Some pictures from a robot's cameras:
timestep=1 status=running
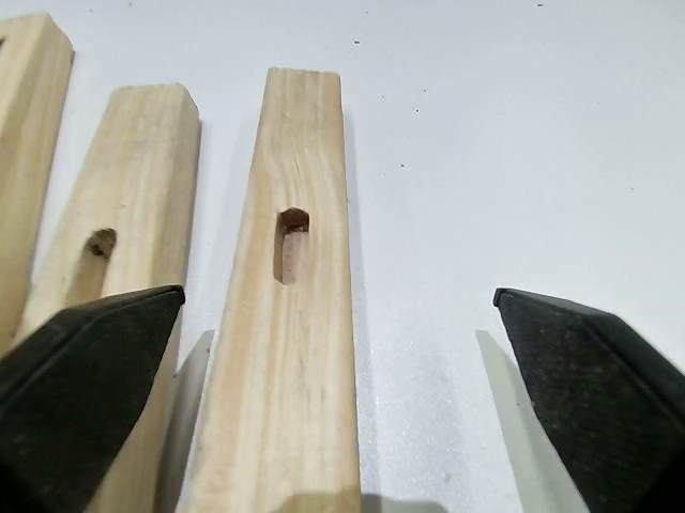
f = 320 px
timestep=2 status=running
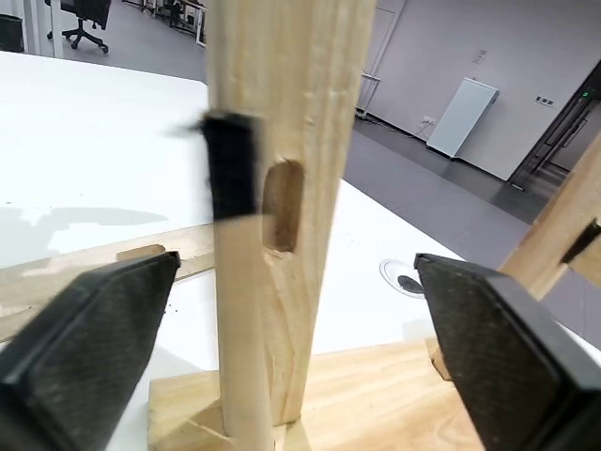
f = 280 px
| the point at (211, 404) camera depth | 132 millimetres |
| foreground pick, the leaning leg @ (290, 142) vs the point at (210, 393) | The leaning leg @ (290, 142) |
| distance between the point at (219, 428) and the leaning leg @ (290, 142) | 123 millimetres |
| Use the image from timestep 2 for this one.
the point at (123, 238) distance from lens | 229 millimetres |
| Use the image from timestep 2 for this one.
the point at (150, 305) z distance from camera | 79 millimetres |
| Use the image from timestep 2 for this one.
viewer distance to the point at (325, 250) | 94 millimetres |
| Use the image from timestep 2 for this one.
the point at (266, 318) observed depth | 93 millimetres |
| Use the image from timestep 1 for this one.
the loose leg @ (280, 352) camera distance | 86 millimetres |
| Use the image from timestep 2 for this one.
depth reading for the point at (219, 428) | 124 millimetres |
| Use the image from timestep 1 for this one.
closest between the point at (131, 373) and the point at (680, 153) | The point at (131, 373) |
